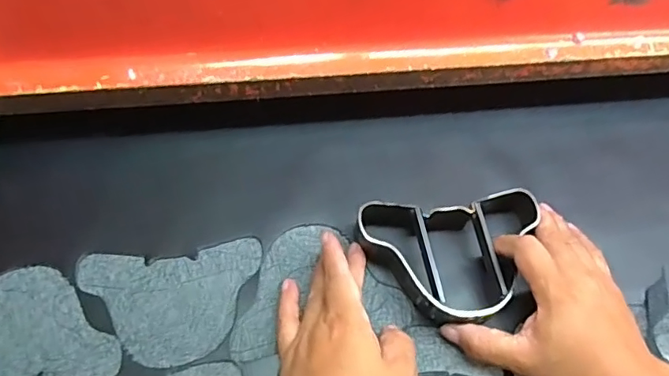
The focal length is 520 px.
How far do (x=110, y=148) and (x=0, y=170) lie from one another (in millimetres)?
92

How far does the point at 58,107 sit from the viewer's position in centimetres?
41.0

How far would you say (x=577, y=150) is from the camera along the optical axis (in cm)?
48.2

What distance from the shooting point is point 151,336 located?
379 millimetres

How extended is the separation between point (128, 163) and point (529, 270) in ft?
1.07

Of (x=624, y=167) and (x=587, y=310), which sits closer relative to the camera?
(x=587, y=310)

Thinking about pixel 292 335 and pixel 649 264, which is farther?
pixel 649 264

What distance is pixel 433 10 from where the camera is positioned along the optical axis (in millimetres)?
416

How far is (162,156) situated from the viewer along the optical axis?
0.44m

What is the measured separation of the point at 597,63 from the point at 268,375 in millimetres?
374

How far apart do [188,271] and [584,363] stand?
286 mm

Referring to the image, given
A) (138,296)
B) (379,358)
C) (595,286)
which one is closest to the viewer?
(379,358)

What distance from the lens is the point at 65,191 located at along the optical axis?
43.0cm

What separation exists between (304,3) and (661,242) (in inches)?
13.84

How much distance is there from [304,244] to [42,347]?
0.660 ft

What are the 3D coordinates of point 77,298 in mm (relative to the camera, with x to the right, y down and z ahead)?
(-191, 82, 390)

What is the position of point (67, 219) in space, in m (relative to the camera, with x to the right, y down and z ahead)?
(-0.214, 0.025, 0.420)

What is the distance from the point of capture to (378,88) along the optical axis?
1.455 ft

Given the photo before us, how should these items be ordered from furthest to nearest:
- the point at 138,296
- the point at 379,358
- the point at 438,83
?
the point at 438,83, the point at 138,296, the point at 379,358

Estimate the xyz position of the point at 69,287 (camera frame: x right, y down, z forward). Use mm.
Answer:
(-199, 75, 394)

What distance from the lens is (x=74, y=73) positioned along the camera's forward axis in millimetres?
401

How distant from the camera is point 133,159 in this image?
443mm

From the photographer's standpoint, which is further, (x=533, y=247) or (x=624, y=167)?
(x=624, y=167)
